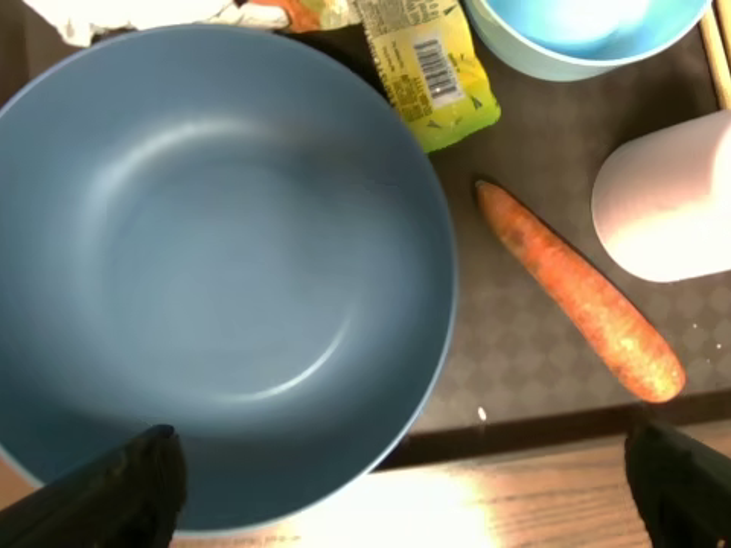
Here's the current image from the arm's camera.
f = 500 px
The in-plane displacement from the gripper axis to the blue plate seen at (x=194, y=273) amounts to 100 millimetres left and 30 millimetres down.
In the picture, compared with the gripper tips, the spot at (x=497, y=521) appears lower.
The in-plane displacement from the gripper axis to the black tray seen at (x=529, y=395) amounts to 64 millimetres right and 93 millimetres down.
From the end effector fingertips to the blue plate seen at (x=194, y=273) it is 175 millimetres.
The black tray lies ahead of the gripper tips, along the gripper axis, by 128 millimetres.
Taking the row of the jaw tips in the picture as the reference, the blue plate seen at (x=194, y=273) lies above it.
